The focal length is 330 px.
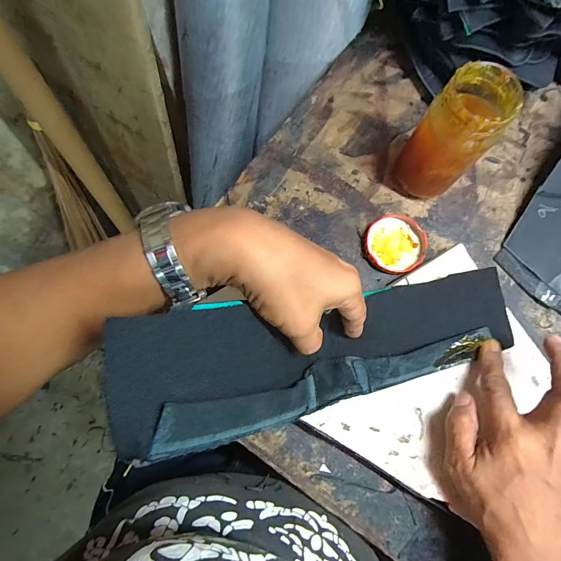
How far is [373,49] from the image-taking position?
1.312 feet

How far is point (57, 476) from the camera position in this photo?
0.916 meters

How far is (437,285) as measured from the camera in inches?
11.69

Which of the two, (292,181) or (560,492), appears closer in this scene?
(560,492)

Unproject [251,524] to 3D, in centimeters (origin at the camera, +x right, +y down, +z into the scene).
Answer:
(-2.3, 19.1, 24.1)

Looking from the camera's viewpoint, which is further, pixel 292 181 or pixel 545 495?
pixel 292 181

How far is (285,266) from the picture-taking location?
0.574ft

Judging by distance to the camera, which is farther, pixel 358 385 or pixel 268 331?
pixel 358 385

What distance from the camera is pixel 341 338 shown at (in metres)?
0.279

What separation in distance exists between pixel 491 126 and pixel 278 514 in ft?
1.122

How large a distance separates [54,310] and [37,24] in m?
0.531

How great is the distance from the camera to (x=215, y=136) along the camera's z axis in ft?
1.555

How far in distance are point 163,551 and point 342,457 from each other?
16.4 cm

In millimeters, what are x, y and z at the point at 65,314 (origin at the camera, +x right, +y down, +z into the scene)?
(-109, 18, 162)

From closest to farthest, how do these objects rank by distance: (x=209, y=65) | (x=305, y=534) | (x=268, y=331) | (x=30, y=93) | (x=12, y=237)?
(x=268, y=331)
(x=305, y=534)
(x=209, y=65)
(x=30, y=93)
(x=12, y=237)

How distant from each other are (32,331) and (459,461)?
11.39 inches

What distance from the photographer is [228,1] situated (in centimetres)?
34.6

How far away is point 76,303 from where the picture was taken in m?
0.162

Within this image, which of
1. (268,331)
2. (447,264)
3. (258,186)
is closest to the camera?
(268,331)

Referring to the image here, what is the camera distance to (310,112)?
0.375 m

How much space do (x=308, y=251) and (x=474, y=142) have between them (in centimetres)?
17.7

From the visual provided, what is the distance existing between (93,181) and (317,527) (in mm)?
670

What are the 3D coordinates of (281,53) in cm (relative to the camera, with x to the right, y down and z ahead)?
(0.1, -27.2, 41.6)
